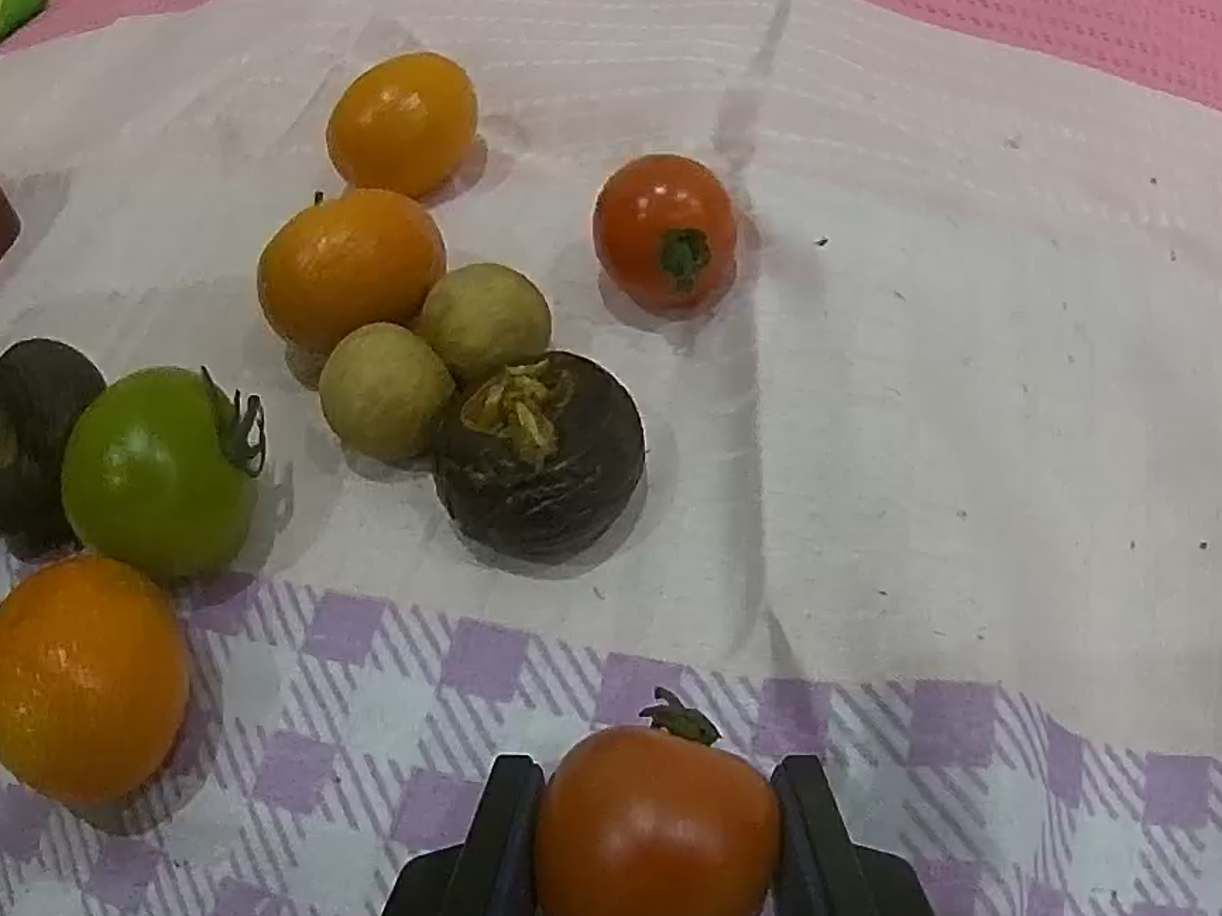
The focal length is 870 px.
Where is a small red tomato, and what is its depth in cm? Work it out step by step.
Location: (665, 236)
Opposite edges: (594, 233), (737, 233)
Apparent span = 737 - 594 = 143 px
Actual span: about 2.8 cm
Depth = focal length * actual span / apparent span = 870 * 2.8 / 143 = 17.0 cm
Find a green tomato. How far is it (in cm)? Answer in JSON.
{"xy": [164, 459], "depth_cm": 12.7}
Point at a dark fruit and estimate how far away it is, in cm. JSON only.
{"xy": [30, 401], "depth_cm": 13.8}
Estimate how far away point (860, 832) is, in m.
0.120
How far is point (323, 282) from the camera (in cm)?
15.0
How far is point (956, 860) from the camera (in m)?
0.118
